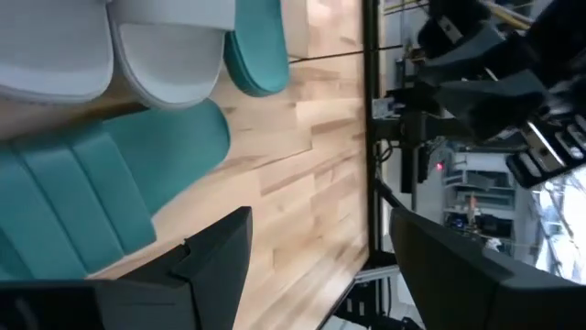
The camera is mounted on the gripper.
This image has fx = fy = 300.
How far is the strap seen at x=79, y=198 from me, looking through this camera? about 19.6 cm
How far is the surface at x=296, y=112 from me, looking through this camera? about 49.4 cm
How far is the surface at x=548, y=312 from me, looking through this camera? about 4.7 cm
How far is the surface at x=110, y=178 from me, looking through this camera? about 20.4 cm
